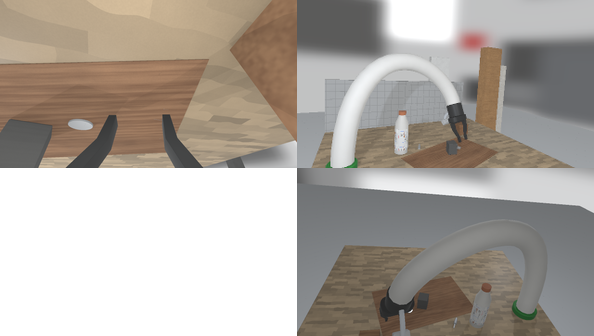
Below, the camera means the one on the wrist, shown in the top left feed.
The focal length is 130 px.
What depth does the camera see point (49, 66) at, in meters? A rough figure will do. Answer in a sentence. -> From the viewpoint of this photo, point (49, 66) is 0.08 m away.
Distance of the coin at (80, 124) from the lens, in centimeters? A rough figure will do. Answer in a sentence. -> Seen from the camera, the coin at (80, 124) lies at a depth of 13 cm.
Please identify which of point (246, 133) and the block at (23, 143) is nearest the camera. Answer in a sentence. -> The nearer to the camera, of point (246, 133) and the block at (23, 143), is the block at (23, 143).
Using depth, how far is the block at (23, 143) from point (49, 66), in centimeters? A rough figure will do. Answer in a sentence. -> Measured in 3D, the distance from the block at (23, 143) to point (49, 66) is 9 cm.
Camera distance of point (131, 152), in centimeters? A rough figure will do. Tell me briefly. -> Looking through the camera, point (131, 152) is about 23 cm away.
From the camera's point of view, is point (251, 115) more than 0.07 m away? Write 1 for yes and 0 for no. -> 1
